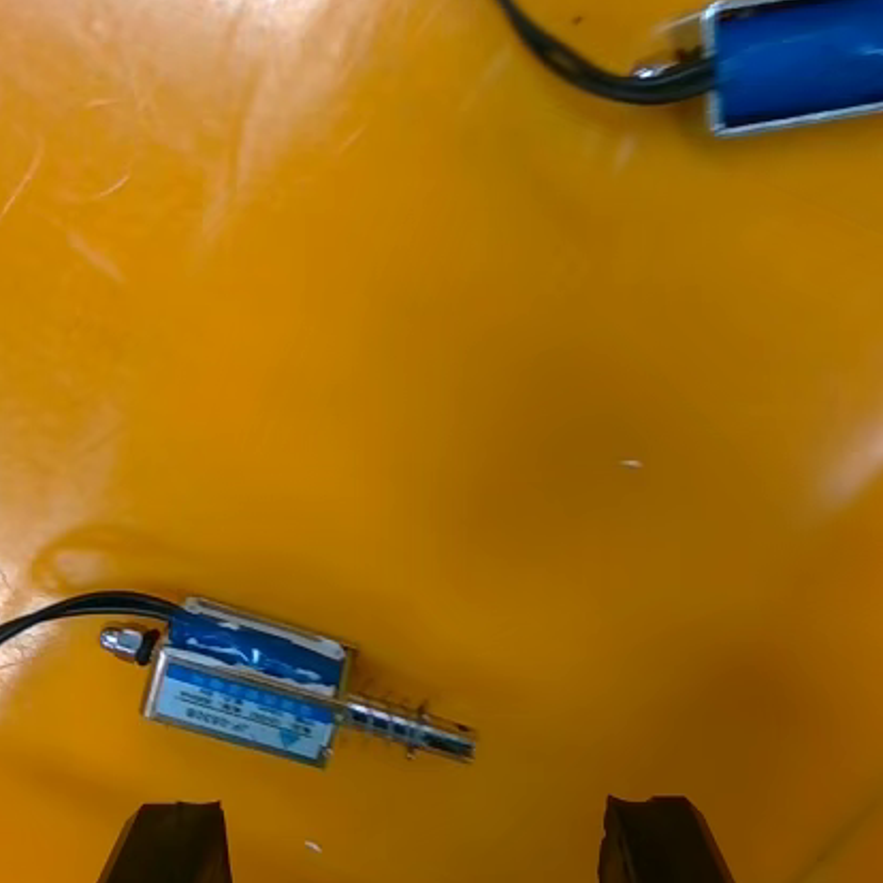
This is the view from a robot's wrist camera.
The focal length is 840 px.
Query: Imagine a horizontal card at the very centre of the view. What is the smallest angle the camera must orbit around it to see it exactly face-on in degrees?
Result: 20°.
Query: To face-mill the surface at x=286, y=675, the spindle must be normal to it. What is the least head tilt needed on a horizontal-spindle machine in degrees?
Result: 24°.
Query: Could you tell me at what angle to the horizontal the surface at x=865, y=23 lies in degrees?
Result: 3°.
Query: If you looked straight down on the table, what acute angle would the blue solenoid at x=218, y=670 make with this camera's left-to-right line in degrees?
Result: 19°.
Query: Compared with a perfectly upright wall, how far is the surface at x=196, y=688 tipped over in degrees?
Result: 84°.
